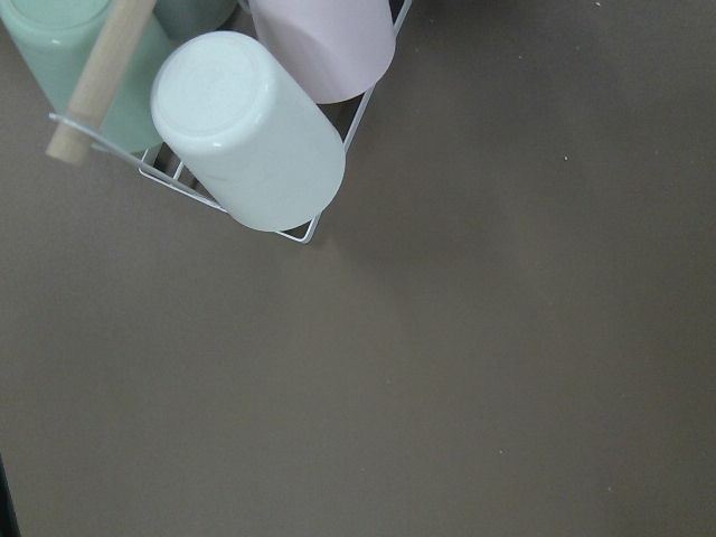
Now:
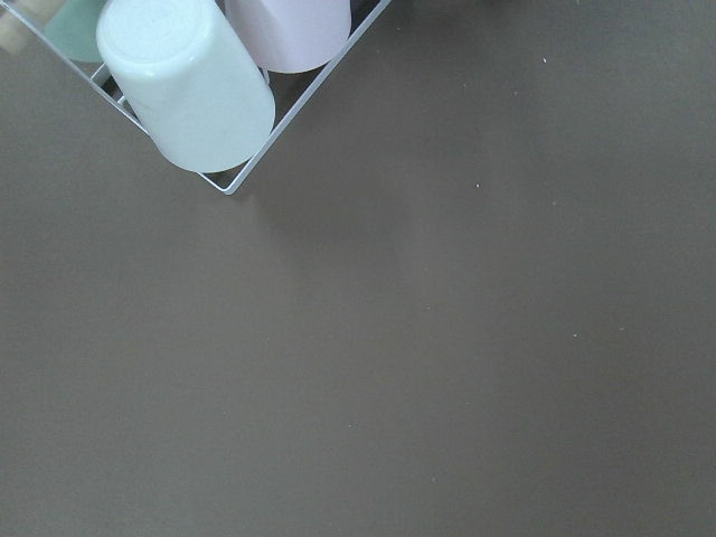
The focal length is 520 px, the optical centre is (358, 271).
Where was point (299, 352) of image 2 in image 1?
[424, 387]
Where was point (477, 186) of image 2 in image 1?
[564, 158]
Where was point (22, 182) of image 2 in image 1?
[102, 288]
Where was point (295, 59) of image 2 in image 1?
[350, 84]
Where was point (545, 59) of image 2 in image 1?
[598, 3]
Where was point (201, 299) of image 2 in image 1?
[308, 357]
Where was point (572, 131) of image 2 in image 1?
[652, 69]
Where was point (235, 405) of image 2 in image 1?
[373, 459]
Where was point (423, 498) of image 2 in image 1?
[603, 510]
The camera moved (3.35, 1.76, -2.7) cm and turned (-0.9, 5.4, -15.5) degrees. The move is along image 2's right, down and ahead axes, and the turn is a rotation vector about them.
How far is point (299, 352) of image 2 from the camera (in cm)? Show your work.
Same point in image 1: (424, 387)
Lens distortion: small
With the camera's turn undone = (424, 387) rotated by (0.9, -5.4, 15.5) degrees = (343, 385)
Disparity in x = 343 - 299 = 44 px
Pixels from centre = 343 - 358 = -15 px
Depth = (focal length · move right - pixels from centre · move ahead) / disparity = (520 · 3.35 - (-15) · (-2.7)) / 44 = (1742 - 40.5) / 44 = 1701.5 / 44 = 38.7 cm
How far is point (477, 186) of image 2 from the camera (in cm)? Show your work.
Same point in image 1: (564, 158)
Lens distortion: small
With the camera's turn undone = (564, 158) rotated by (0.9, -5.4, 15.5) degrees = (533, 204)
Disparity in x = 533 - 477 = 56 px
Pixels from centre = 533 - 358 = 175 px
Depth = (focal length · move right - pixels from centre · move ahead) / disparity = (520 · 3.35 - 175 · (-2.7)) / 56 = (1742 - (-472.5)) / 56 = 2214.5 / 56 = 39.5 cm
